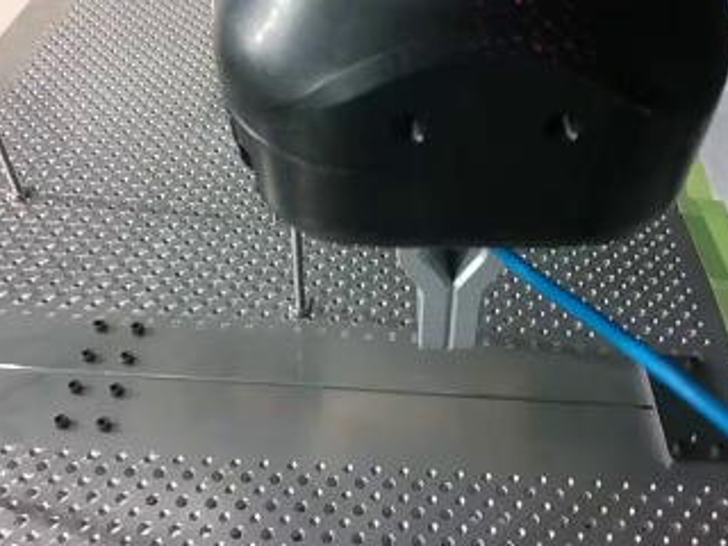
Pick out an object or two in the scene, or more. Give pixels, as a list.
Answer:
- blue cable (688, 399)

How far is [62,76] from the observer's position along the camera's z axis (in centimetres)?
82.4

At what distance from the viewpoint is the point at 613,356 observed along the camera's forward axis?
575mm

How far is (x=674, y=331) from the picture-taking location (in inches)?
23.46

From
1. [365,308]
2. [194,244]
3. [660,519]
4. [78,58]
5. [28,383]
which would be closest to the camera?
[660,519]

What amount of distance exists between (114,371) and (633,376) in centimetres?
41.5

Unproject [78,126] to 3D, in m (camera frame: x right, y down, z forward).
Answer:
(-0.306, -0.157, 0.762)

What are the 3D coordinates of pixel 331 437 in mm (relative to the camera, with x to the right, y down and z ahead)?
(-24, 122, 511)

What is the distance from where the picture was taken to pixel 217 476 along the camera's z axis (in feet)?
1.608

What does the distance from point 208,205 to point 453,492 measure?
366mm

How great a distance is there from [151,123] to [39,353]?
312 mm

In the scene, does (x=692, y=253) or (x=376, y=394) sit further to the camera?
(x=692, y=253)

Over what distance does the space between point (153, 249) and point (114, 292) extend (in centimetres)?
5.8

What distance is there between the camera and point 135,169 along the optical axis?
71.6 centimetres

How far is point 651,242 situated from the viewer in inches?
26.53

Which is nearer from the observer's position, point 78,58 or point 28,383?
point 28,383

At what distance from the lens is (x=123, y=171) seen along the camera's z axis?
71.2 cm

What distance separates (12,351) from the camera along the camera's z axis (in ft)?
1.820
